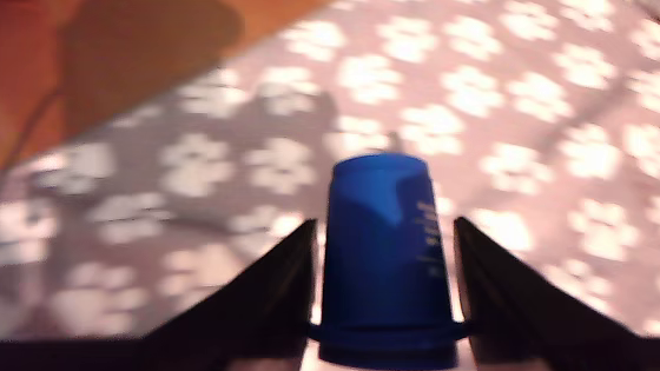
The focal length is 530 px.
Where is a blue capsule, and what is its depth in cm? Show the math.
Pixel: (382, 276)
Endpoints: (382, 370), (412, 157)
Apparent size = sqrt((412 - 382)**2 + (370 - 157)**2) = 215 px
Real size ~ 4.3 cm
Depth = focal length * real size / apparent size = 530 * 4.3 / 215 = 10.6 cm
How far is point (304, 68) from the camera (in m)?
0.307
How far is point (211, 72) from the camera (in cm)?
30.0
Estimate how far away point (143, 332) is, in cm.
23.1
